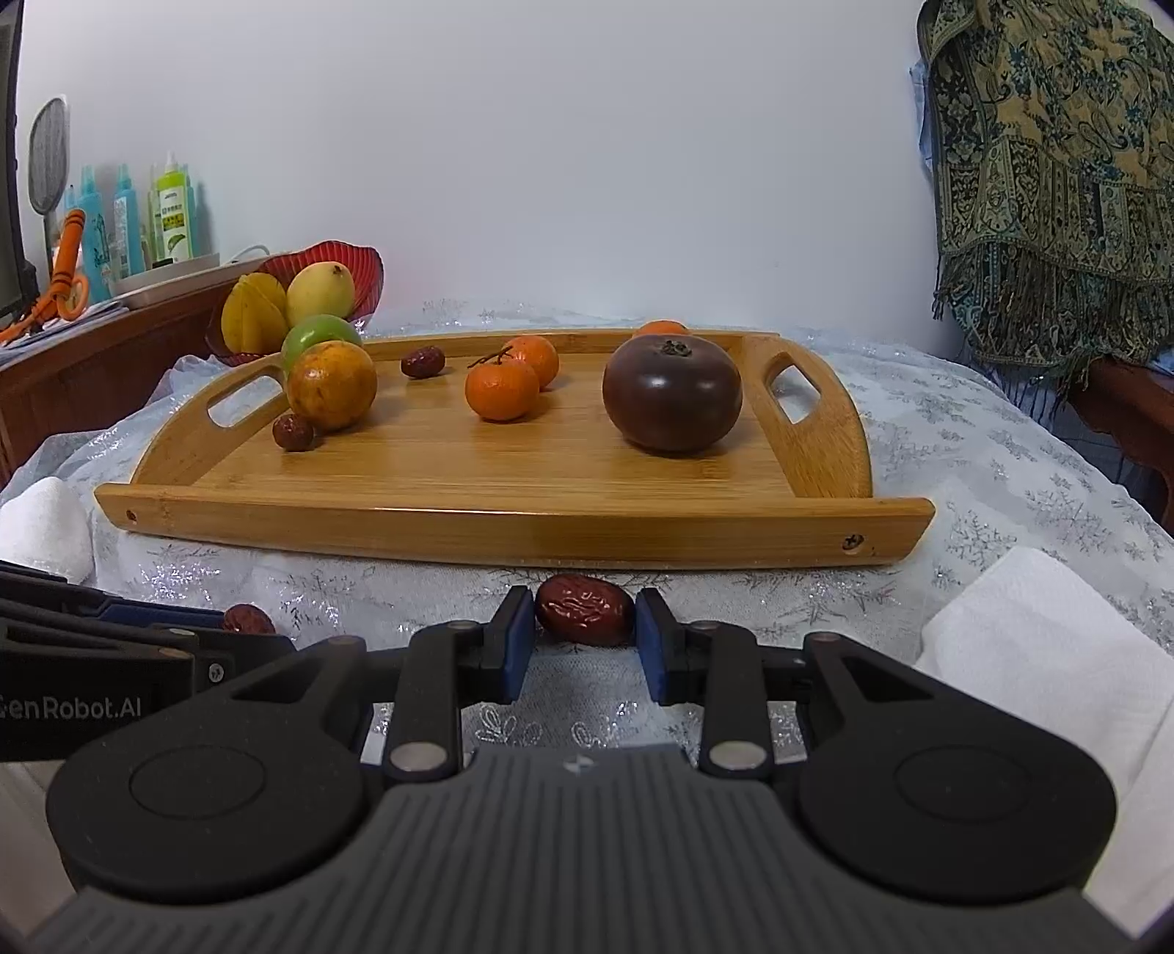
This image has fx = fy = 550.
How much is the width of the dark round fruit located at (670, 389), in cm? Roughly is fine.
My estimate is 6 centimetres.
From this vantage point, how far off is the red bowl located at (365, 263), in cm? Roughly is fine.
57 centimetres or so.
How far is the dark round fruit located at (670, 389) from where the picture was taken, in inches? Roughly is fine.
It's roughly 9 inches from the lens.
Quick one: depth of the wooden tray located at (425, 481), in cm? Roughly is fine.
I'd estimate 24 centimetres.
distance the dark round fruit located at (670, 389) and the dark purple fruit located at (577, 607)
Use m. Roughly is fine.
About 0.12 metres, straight-line.
